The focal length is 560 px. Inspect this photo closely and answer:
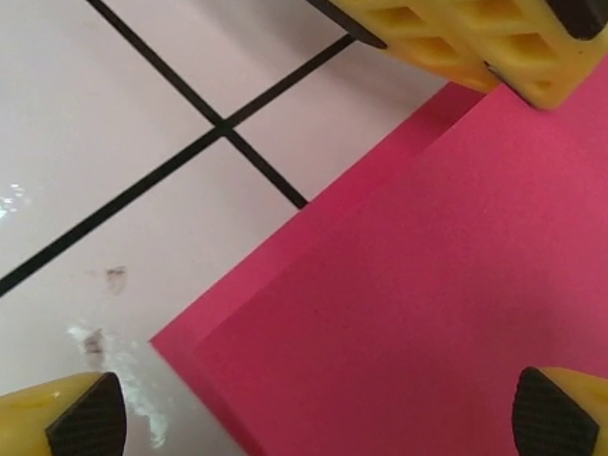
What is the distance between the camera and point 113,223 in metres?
0.145

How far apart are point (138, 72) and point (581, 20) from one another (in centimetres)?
12.5

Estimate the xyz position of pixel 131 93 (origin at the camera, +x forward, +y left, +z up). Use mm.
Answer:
(160, 50, 39)

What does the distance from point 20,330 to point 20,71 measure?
75 mm

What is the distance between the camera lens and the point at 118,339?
13.4 centimetres

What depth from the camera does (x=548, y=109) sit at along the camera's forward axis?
4.42 inches

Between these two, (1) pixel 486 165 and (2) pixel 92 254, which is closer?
(1) pixel 486 165

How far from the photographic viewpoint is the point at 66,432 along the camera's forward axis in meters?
0.076

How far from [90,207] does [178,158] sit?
27mm

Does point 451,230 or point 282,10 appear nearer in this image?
point 451,230

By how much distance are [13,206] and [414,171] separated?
0.338ft

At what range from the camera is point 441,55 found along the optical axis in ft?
0.371

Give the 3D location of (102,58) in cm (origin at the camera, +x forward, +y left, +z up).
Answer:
(16.3, 6.0, 5.1)

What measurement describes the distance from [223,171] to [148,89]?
1.35 inches

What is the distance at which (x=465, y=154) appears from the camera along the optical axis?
10.5 cm

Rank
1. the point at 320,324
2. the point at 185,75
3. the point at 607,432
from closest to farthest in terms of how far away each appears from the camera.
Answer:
the point at 607,432, the point at 320,324, the point at 185,75

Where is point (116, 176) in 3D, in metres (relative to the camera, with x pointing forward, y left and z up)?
(0.150, 0.051, 0.014)

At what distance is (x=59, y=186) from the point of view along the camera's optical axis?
146 millimetres

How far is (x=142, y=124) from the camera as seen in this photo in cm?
15.7

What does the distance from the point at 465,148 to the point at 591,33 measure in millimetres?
31

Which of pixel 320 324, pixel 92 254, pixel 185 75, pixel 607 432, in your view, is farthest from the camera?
pixel 185 75

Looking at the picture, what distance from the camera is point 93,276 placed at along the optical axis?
0.455ft

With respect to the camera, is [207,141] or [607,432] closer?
[607,432]
